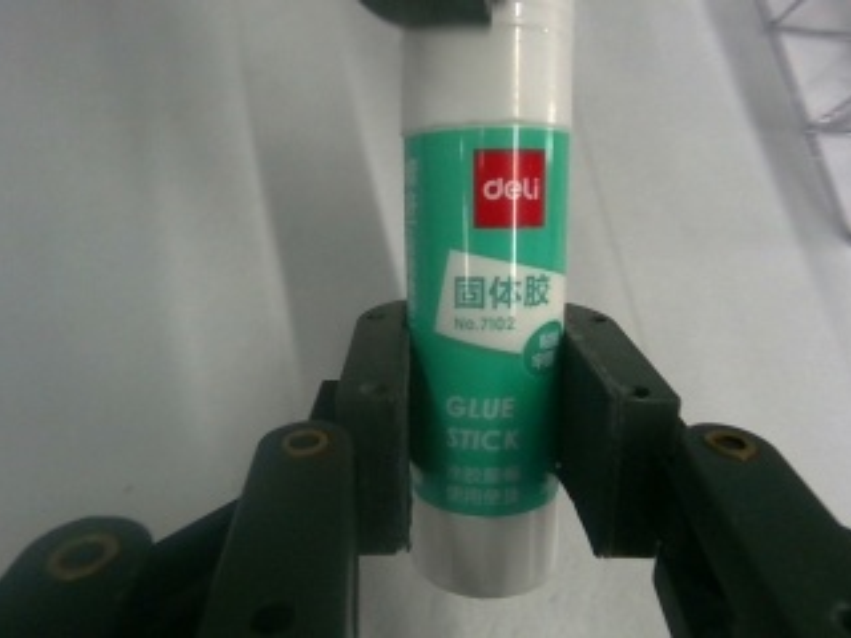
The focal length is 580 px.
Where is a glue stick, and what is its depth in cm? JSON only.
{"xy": [487, 73], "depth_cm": 6.9}
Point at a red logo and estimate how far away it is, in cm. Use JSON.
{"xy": [506, 166], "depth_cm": 7.1}
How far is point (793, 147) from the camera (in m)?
0.19
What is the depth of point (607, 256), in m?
0.16
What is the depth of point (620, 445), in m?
0.07
